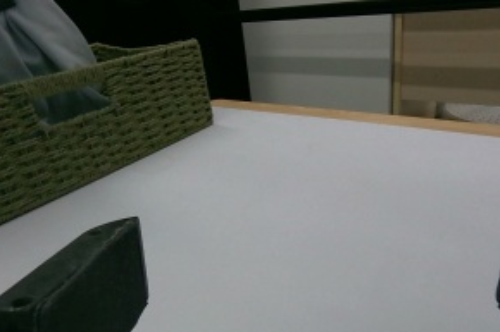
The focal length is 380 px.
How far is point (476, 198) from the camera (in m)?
0.311
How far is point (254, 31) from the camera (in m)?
1.712
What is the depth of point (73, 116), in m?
0.409
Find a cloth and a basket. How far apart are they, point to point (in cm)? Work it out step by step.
Cloth: pixel (19, 43), depth ~ 37.1 cm
Basket: pixel (4, 162), depth ~ 35.4 cm
Difference across the image ~ 12.1 cm
Depth difference = 37.1 - 35.4 = 1.7 cm
Straight-line distance = sqrt(difference across the image**2 + depth difference**2) = sqrt(12.1**2 + 1.7**2) = 12.2 cm
